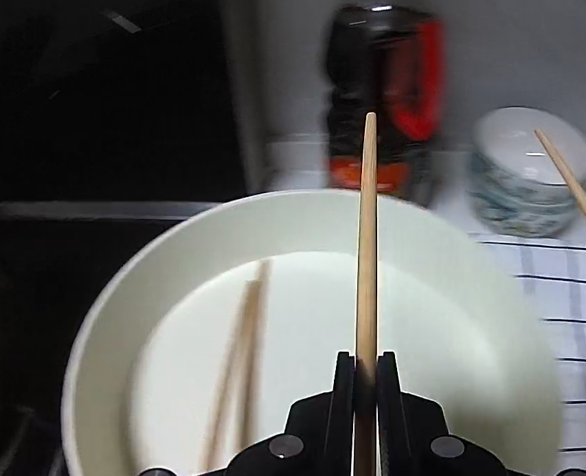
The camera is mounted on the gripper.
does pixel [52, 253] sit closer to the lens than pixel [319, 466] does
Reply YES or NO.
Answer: NO
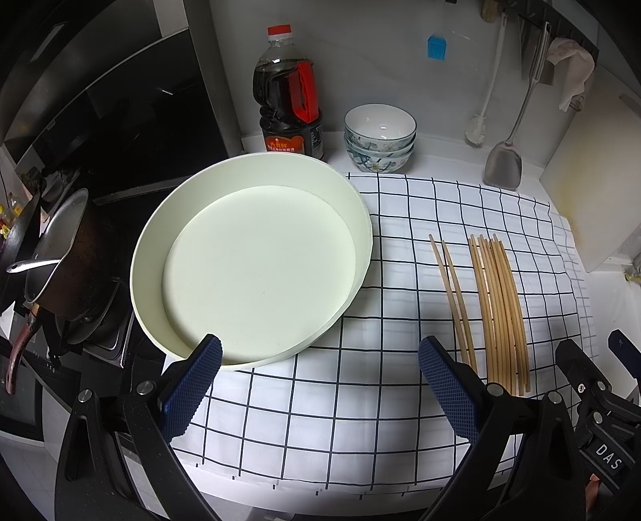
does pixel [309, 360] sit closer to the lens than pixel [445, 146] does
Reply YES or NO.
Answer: YES
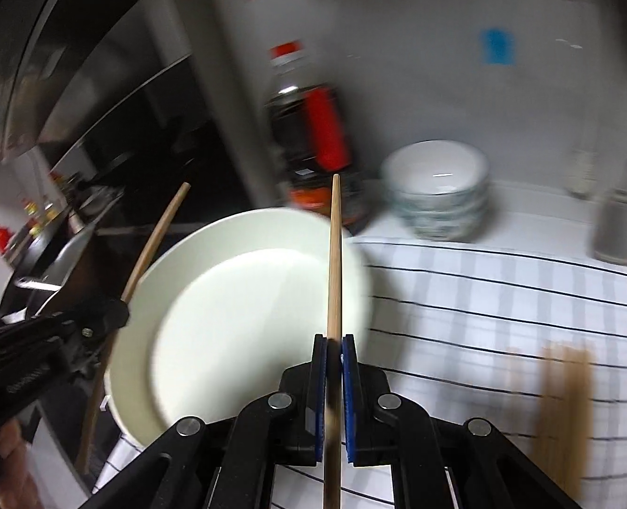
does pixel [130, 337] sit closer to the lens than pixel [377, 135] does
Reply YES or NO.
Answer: YES
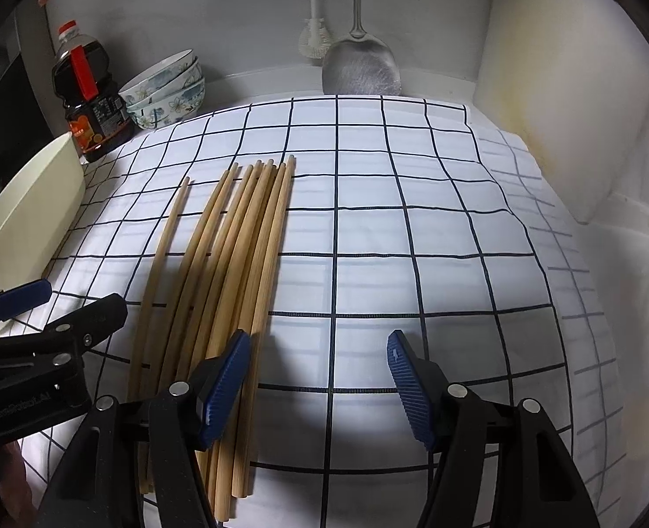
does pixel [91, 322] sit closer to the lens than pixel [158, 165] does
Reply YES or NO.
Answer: YES
